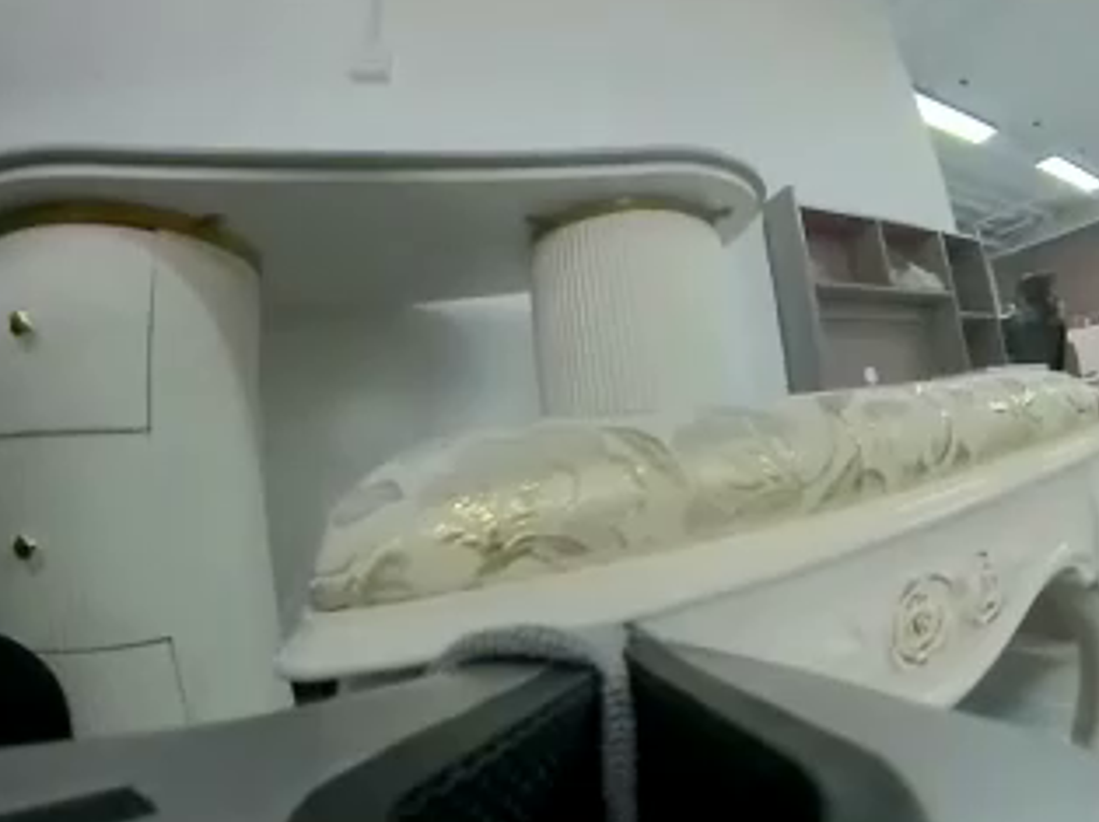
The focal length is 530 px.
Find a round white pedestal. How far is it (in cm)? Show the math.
Pixel: (628, 288)
Edges: (532, 318), (724, 306)
Size in pixels = √((724 - 532)² + (318 - 306)²) = 192 px
Physical size ≈ 25.2 cm
Distance from the camera = focal length × physical size / size in pixels = 530 × 25.2 / 192 = 69.6 cm
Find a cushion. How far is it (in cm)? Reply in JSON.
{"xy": [565, 494], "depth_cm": 10.6}
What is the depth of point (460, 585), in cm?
9.6
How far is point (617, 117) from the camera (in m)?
1.271
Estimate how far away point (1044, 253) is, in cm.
504.7
